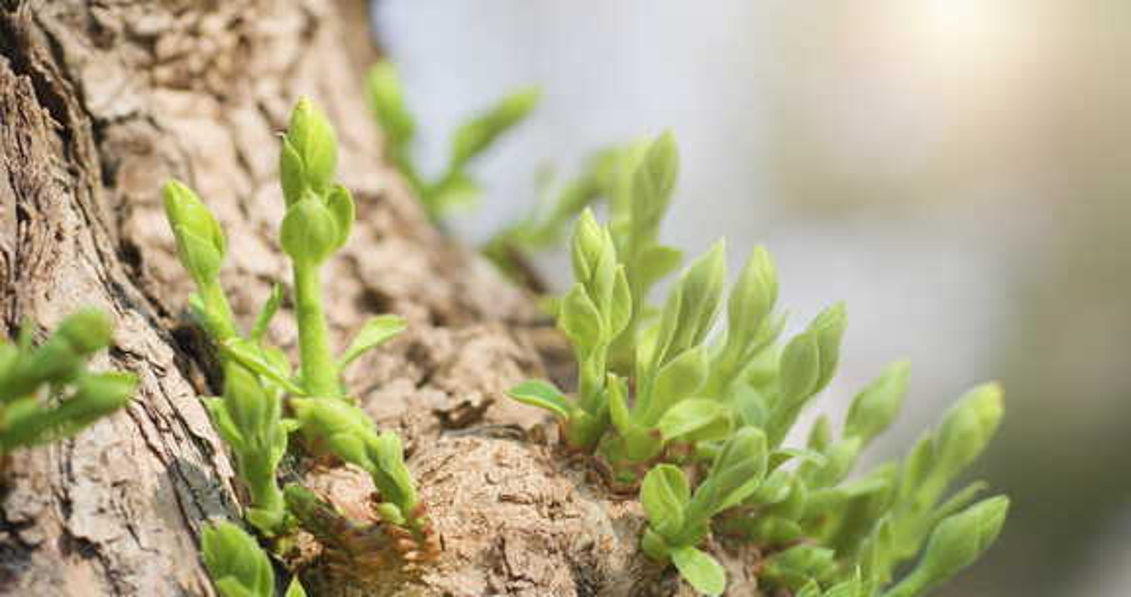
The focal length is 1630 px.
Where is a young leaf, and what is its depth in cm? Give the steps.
Location: (313, 144)
Endpoints: (301, 99), (324, 189)
Apparent size = sqrt((324 - 301)^2 + (189 - 99)^2) = 93 px
Physical size: about 1.3 cm
Depth = focal length * physical size / apparent size = 1630 * 1.3 / 93 = 22.8 cm
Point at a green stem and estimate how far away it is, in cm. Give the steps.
Location: (315, 334)
Endpoints: (303, 264), (324, 395)
Apparent size = sqrt((324 - 303)^2 + (395 - 264)^2) = 133 px
Physical size: about 1.9 cm
Depth = focal length * physical size / apparent size = 1630 * 1.9 / 133 = 23.3 cm
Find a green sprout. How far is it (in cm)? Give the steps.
Location: (315, 352)
Endpoints: (287, 525), (295, 108)
Apparent size = sqrt((295 - 287)^2 + (525 - 108)^2) = 417 px
Physical size: about 5.8 cm
Depth = focal length * physical size / apparent size = 1630 * 5.8 / 417 = 22.7 cm
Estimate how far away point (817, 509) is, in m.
0.253
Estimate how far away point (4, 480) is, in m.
0.198
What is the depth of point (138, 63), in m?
0.280
